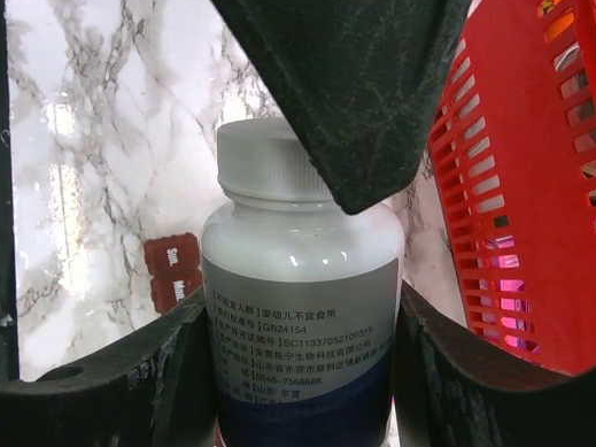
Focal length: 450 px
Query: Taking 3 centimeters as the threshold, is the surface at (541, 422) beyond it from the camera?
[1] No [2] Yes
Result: 2
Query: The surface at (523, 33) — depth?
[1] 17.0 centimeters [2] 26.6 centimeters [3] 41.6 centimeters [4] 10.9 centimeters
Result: 2
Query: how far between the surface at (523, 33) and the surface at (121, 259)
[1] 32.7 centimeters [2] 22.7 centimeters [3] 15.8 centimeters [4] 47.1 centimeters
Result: 1
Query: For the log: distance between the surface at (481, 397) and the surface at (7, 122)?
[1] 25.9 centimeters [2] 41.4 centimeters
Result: 2
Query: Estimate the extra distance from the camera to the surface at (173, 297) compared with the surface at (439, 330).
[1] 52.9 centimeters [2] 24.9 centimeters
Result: 2
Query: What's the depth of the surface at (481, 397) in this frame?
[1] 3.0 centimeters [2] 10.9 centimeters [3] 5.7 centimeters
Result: 3
